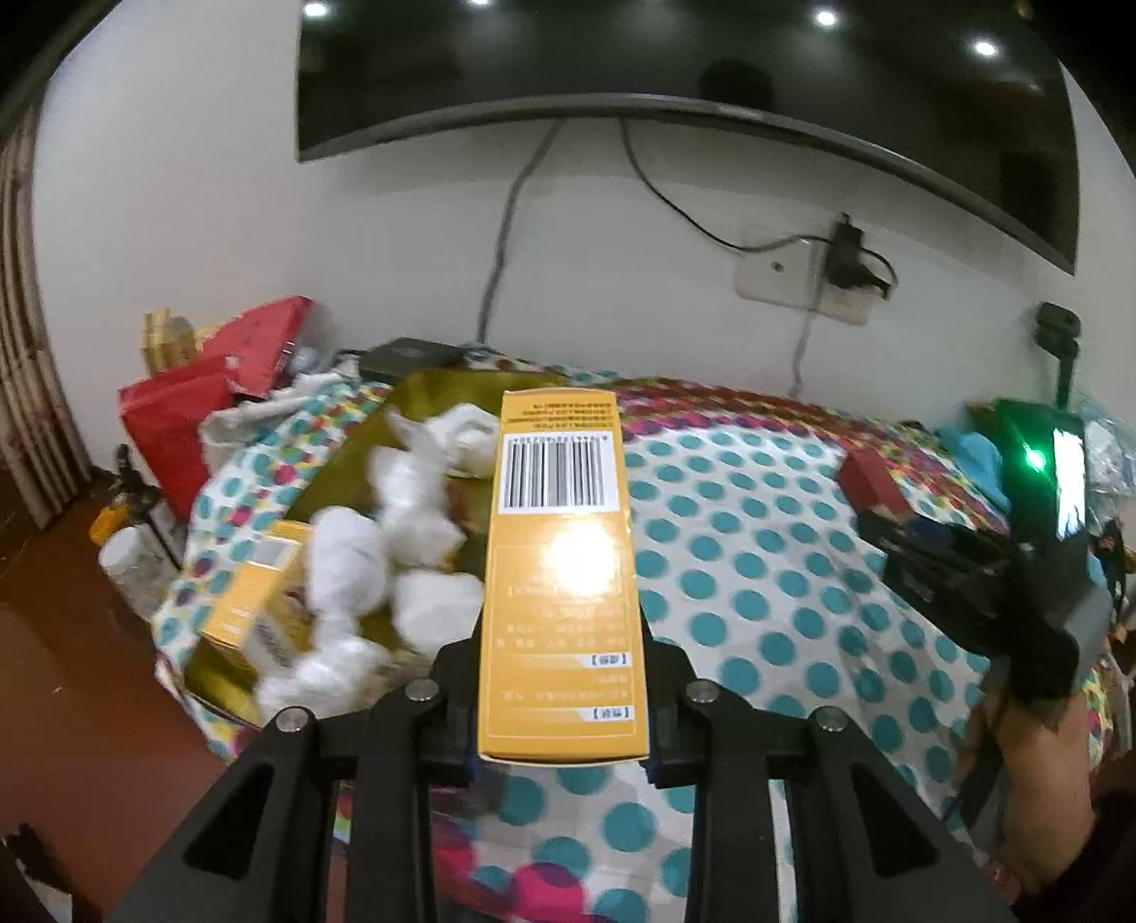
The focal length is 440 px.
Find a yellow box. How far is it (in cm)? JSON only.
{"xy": [561, 636], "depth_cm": 7.7}
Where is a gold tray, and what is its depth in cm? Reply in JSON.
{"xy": [424, 395], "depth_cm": 39.8}
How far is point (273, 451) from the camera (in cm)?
37.2
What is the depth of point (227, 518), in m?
0.29
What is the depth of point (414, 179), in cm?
42.2
